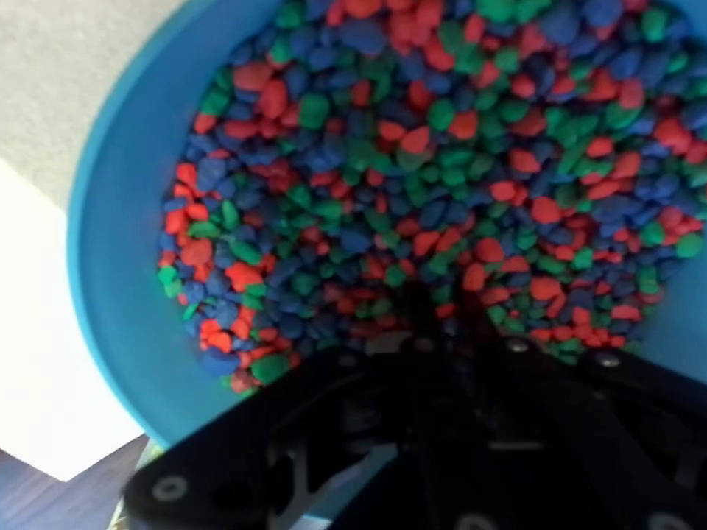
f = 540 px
the surface at (84, 467) further from lens than the blue bowl located at (115, 243)

yep

More than 4 inches between the camera and the surface at (13, 282)?

yep

Depth comparison between the surface at (85, 411) and the surface at (497, 408): which is farther?

the surface at (85, 411)

